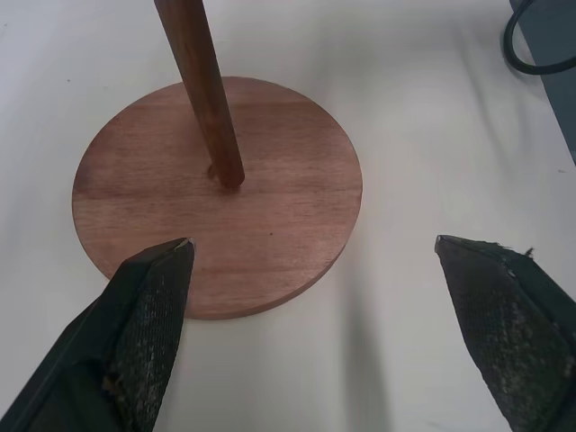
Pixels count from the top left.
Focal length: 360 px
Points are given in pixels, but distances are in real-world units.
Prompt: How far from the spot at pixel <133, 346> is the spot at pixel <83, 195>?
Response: 13.1 centimetres

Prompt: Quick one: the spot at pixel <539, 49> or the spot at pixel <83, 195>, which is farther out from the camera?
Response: The spot at pixel <539, 49>

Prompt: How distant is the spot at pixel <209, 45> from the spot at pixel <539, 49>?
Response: 25.5 centimetres

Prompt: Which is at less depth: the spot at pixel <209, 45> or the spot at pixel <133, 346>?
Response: The spot at pixel <133, 346>

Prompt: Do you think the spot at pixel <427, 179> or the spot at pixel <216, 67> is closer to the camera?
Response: The spot at pixel <216, 67>

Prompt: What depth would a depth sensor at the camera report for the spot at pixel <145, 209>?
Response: 16.6 centimetres

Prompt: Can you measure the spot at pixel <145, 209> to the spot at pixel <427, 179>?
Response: 14.5 centimetres

